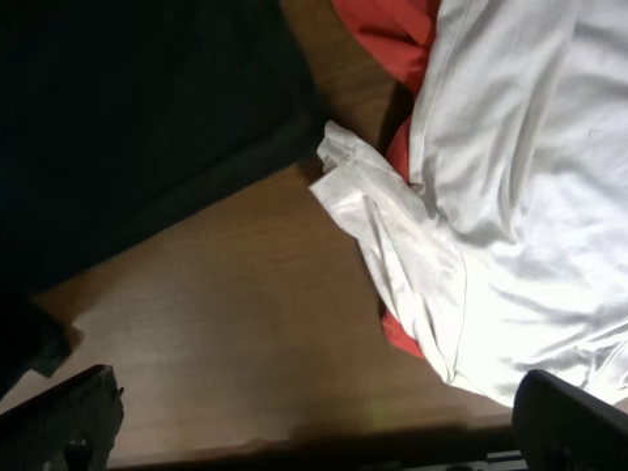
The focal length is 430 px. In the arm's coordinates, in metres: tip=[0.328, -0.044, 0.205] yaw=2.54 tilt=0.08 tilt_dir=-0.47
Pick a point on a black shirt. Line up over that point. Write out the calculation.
Black shirt: pixel (98, 118)
Going straight down, the gripper lands at: (341, 164)
Error right in the image: about -0.169 m
Error up in the image: about 0.020 m
Image right, in the arm's axes = (cos(yaw), sin(yaw)) = (cos(2.54), sin(2.54)) = (-0.824, 0.566)
Image up, in the arm's axes = (-sin(yaw), cos(yaw)) = (-0.566, -0.824)
Move = error right * image right + error up * image up = -0.169 * (-0.824, 0.566) + 0.020 * (-0.566, -0.824) = (0.128, -0.112) m
Target = tip + move = (0.328, -0.044) + (0.128, -0.112) = (0.456, -0.156) m
Length of the move = sqrt(0.128^2 + (-0.112)^2) = 0.170 m
Lined up before the move (within 0.02 m)? 0.170 >= 0.02, so no
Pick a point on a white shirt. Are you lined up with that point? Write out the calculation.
White shirt: pixel (556, 157)
Going straight down, the gripper lands at: (341, 164)
Error right in the image: about 0.134 m
Error up in the image: about 0.005 m
Image right, in the arm's axes = (cos(yaw), sin(yaw)) = (cos(2.54), sin(2.54)) = (-0.824, 0.566)
Image up, in the arm's axes = (-sin(yaw), cos(yaw)) = (-0.566, -0.824)
Move = error right * image right + error up * image up = 0.134 * (-0.824, 0.566) + 0.005 * (-0.566, -0.824) = (-0.113, 0.072) m
Target = tip + move = (0.328, -0.044) + (-0.113, 0.072) = (0.215, 0.028) m
Length of the move = sqrt((-0.113)^2 + 0.072^2) = 0.134 m
Lined up (within 0.02 m)? 0.134 >= 0.02, so no
